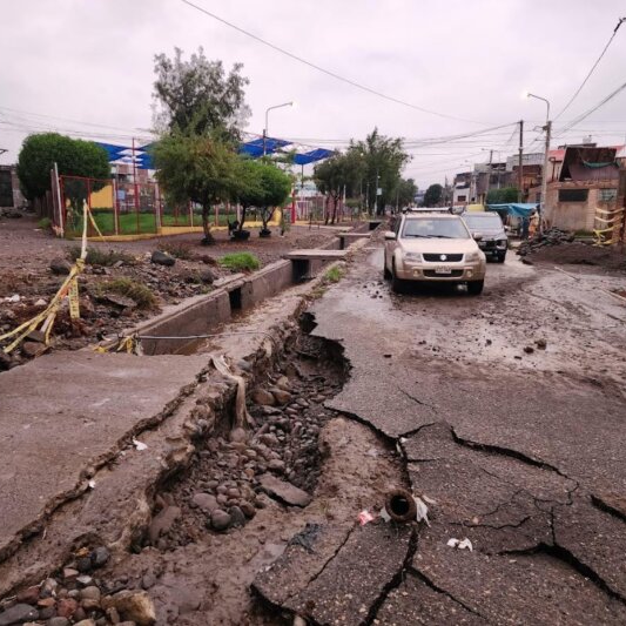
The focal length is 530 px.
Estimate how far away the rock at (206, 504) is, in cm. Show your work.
Opposite edges: (191, 503), (218, 503)
Physical span ≈ 16.3 cm
Span in pixels = 218 − 191 = 27 px
Depth = focal length × physical span / span in pixels = 530 × 16.3 / 27 = 320.0 cm
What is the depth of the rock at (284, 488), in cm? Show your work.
Opposite edges: (258, 479), (308, 504)
Physical span ≈ 37.3 cm
Span in pixels = √((308 − 258)² + (504 − 479)²) = 56 px
Depth = focal length × physical span / span in pixels = 530 × 37.3 / 56 = 353.0 cm
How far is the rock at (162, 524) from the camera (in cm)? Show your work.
Opposite edges: (148, 537), (178, 507)
Physical span ≈ 24.2 cm
Span in pixels = √((178 − 148)² + (537 − 507)²) = 42 px
Depth = focal length × physical span / span in pixels = 530 × 24.2 / 42 = 305.4 cm
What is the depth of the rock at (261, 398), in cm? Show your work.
Opposite edges: (250, 397), (274, 397)
Physical span ≈ 24.2 cm
Span in pixels = 274 − 250 = 24 px
Depth = focal length × physical span / span in pixels = 530 × 24.2 / 24 = 534.4 cm
